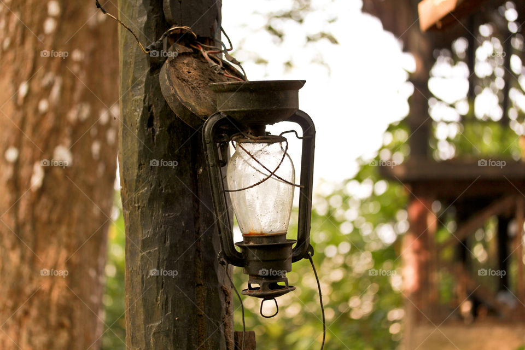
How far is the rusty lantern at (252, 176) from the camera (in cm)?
316.0
